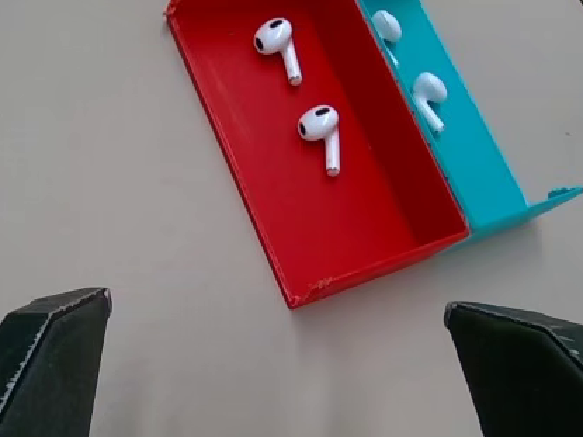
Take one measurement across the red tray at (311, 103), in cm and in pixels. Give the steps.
True span: about 8.1 cm
Edge pixels: (220, 142), (390, 71)
Span in pixels = sqrt((390 - 220)^2 + (142 - 71)^2) = 184 px
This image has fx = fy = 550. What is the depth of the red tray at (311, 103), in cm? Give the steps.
Depth = focal length * true span / span in pixels = 550 * 8.1 / 184 = 24.2 cm
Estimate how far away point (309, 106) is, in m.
0.261
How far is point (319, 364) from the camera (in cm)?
22.7
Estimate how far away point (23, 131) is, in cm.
22.5
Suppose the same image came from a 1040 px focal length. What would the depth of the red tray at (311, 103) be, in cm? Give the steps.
Depth = focal length * true span / span in pixels = 1040 * 8.1 / 184 = 45.8 cm
